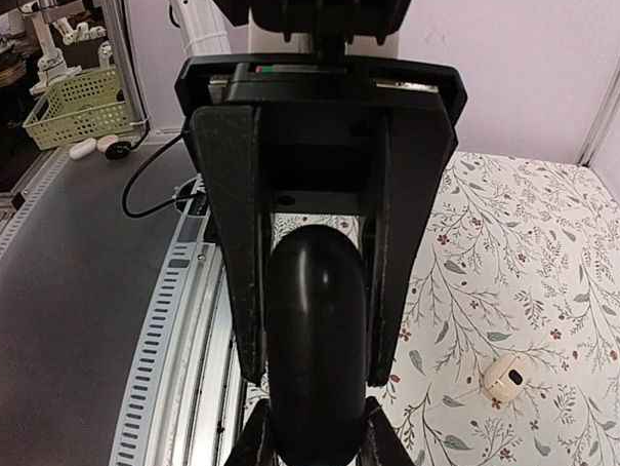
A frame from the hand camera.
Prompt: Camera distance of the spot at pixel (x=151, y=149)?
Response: 62.4 cm

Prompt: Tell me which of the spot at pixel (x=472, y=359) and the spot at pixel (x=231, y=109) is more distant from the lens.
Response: The spot at pixel (x=472, y=359)

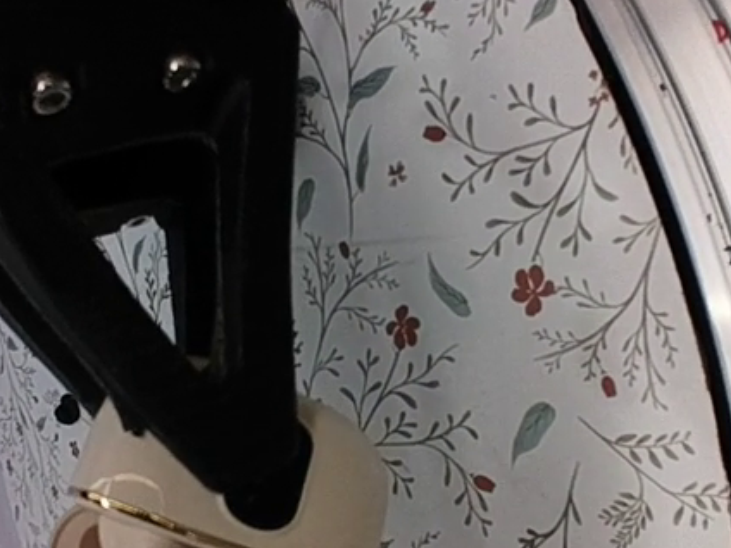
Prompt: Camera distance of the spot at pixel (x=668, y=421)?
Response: 19.7 cm

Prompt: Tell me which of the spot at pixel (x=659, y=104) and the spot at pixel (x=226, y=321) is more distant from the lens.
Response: The spot at pixel (x=659, y=104)

